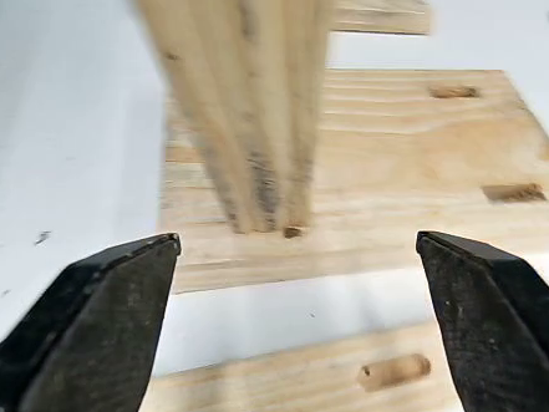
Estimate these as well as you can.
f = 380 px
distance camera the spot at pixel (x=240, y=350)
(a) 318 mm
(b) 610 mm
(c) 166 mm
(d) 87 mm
c
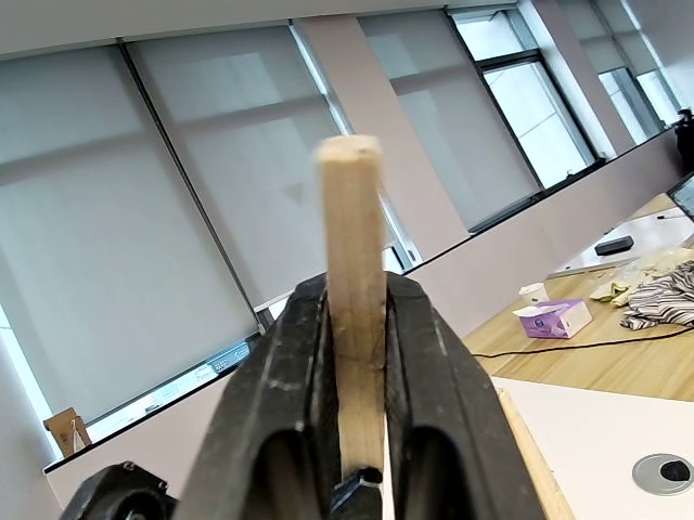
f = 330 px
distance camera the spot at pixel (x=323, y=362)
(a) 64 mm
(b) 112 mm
a
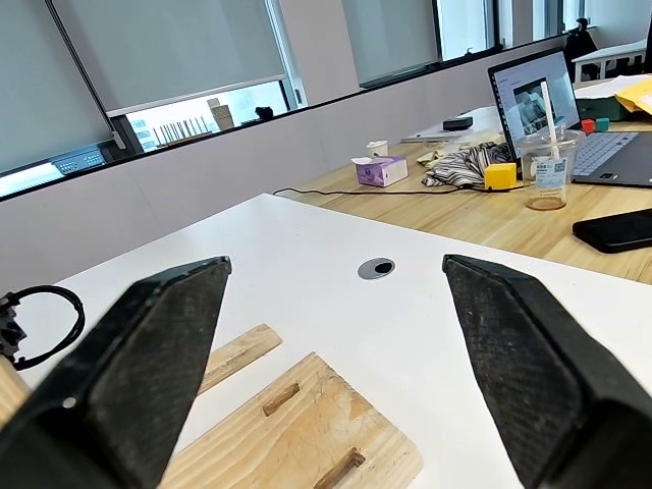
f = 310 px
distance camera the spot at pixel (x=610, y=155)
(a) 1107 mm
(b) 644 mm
b
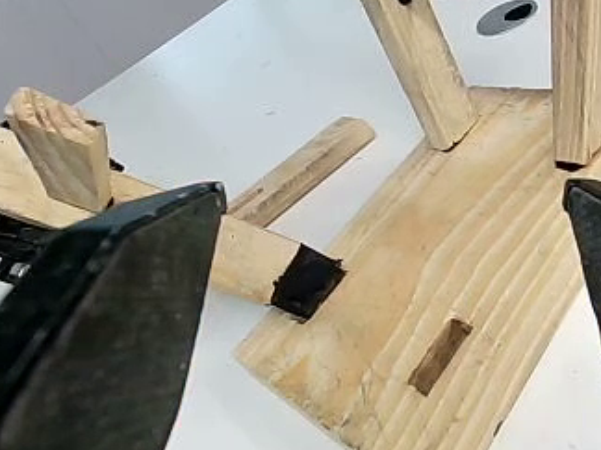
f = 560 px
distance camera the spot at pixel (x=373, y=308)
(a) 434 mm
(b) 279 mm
b
